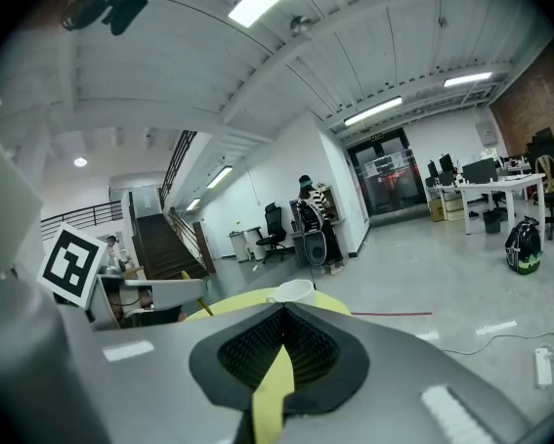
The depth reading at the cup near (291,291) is 34 centimetres.
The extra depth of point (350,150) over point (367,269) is 219 centimetres.
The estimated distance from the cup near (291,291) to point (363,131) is 441 centimetres.
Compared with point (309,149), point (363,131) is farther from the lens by 73 centimetres.
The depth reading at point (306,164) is 254 centimetres.
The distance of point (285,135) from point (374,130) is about 238 centimetres.
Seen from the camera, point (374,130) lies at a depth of 299 centimetres.
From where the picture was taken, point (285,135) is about 269 centimetres away.
